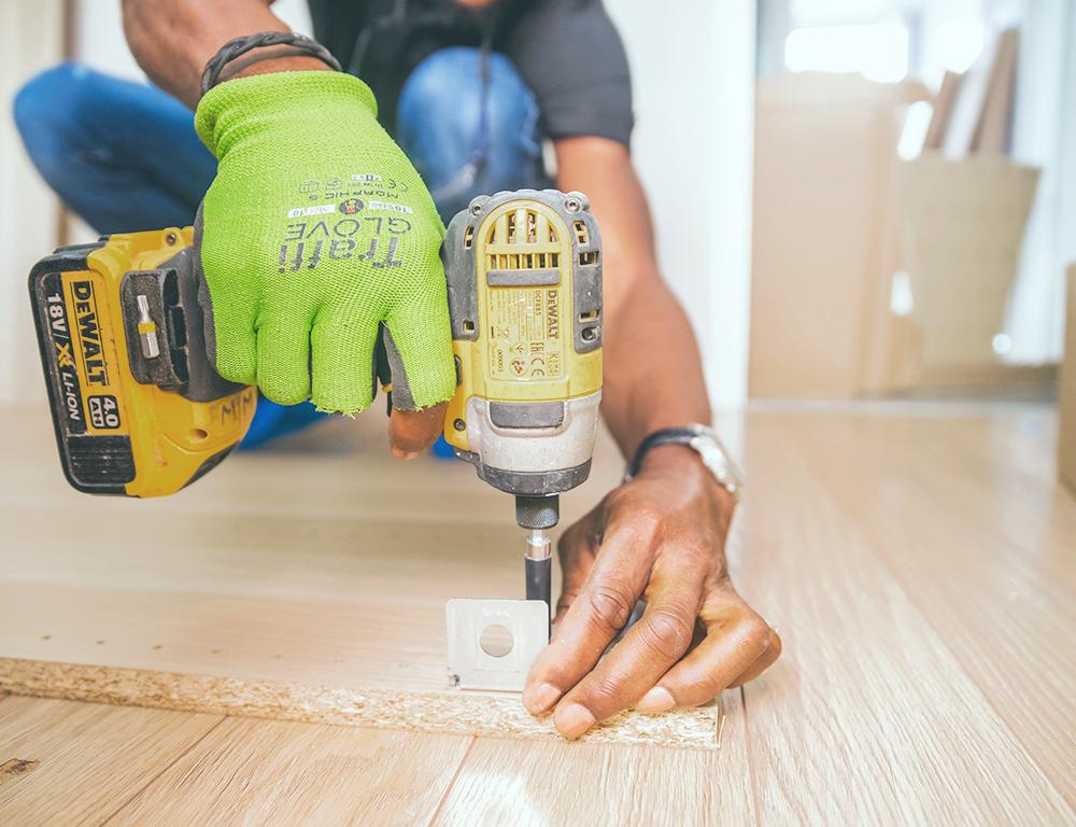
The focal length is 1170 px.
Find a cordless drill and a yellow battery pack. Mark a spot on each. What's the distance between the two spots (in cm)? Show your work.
Cordless drill: pixel (201, 418), depth ≈ 54.3 cm
Yellow battery pack: pixel (132, 365), depth ≈ 51.4 cm
Gap across the image ≈ 3.2 cm
Depth gap = 54.3 - 51.4 = 2.9 cm
Total distance = √(gap across the image² + depth gap²) = √(3.2² + 2.9²) = 4.3 cm
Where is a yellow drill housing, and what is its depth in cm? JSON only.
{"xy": [525, 338], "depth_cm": 47.8}
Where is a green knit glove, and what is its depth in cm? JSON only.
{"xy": [317, 246], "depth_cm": 46.9}
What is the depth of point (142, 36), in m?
0.596
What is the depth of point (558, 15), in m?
0.786
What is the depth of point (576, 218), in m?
0.472
